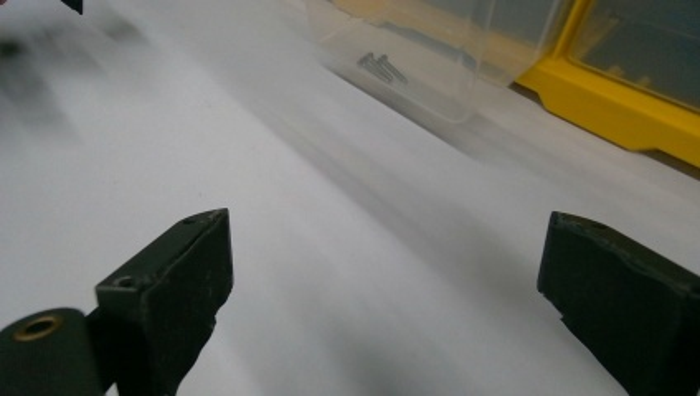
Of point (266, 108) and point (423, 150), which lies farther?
point (266, 108)

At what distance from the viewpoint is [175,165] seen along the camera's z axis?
20.4 centimetres

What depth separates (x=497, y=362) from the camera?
134 millimetres

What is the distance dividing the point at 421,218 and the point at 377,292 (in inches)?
1.71

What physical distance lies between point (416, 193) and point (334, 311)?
72 millimetres

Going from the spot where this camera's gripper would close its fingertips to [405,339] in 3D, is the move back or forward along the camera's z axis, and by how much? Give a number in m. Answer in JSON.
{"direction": "forward", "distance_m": 0.029}

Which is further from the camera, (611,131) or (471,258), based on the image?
(611,131)

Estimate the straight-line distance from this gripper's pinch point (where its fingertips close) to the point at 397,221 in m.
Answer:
0.062

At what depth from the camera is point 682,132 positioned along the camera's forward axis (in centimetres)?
16.8

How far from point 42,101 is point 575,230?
32.3 centimetres

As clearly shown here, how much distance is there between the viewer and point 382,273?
158mm

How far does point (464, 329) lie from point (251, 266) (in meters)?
0.095

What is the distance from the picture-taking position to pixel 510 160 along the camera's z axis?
0.192 m

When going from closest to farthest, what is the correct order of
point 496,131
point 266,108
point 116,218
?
point 116,218
point 496,131
point 266,108

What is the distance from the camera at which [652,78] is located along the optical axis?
177 millimetres

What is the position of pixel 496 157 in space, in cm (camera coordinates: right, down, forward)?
(7.9, -2.2, 19.4)

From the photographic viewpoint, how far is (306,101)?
9.07 inches

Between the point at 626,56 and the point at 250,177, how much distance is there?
8.07 inches

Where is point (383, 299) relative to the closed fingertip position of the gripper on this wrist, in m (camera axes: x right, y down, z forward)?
(0.006, 0.036, 0.039)

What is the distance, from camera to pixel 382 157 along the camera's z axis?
7.79 inches

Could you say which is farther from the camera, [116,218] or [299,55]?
[299,55]

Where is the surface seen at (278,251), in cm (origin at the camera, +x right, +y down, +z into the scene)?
(-3.3, 2.5, 16.8)

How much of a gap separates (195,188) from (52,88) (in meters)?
0.164

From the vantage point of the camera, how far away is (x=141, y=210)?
0.612 ft

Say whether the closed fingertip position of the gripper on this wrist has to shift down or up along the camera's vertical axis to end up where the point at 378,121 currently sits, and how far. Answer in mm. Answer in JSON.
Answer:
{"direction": "up", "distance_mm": 52}

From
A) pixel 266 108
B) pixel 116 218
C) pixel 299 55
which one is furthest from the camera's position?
pixel 299 55

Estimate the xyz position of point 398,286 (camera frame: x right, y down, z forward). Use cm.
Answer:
(2.1, 3.8, 15.4)
